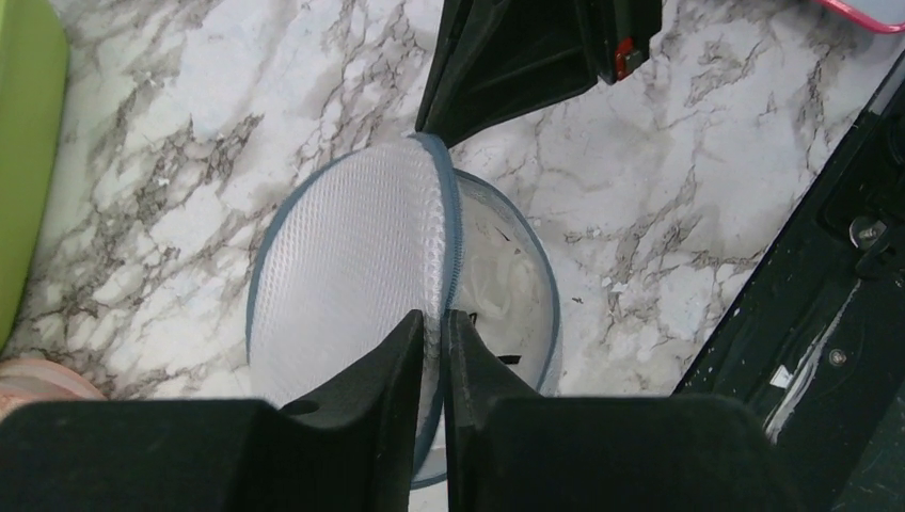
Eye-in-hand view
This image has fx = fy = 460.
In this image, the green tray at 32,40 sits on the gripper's left.
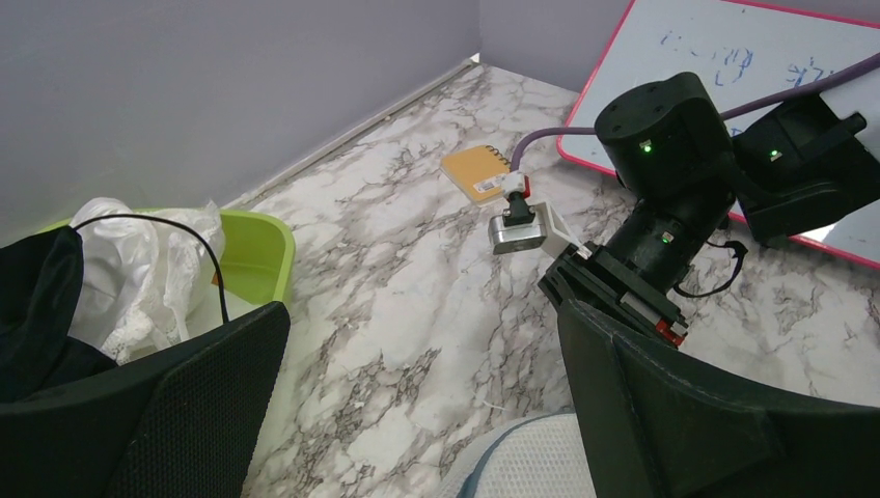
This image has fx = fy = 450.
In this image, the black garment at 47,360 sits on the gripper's left.
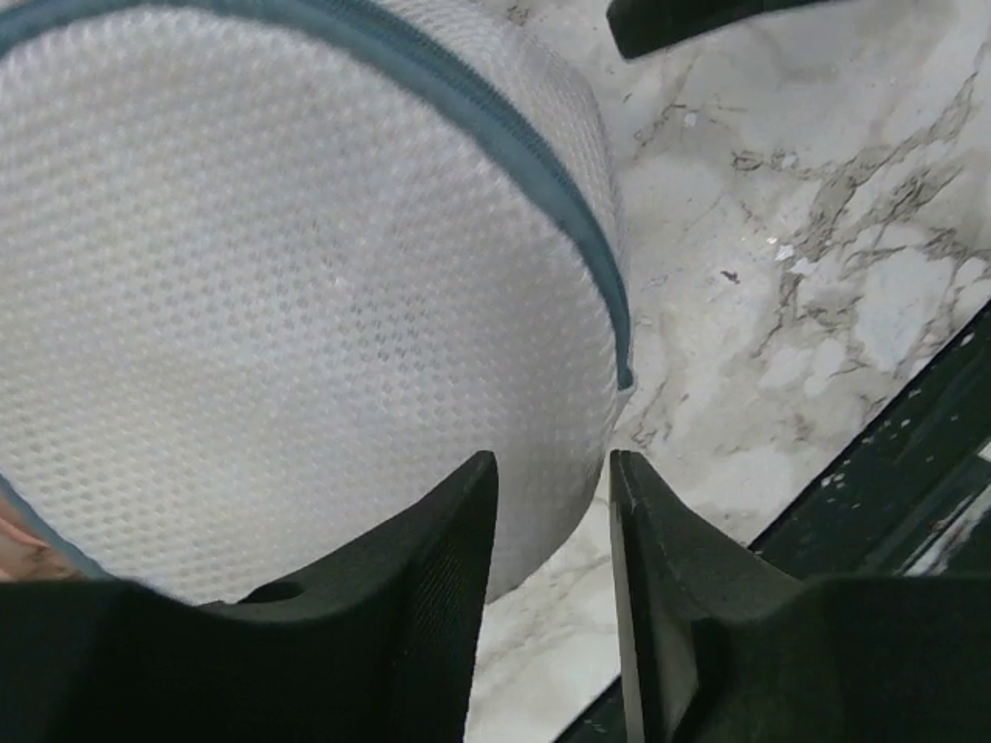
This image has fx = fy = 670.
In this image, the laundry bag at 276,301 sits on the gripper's left.
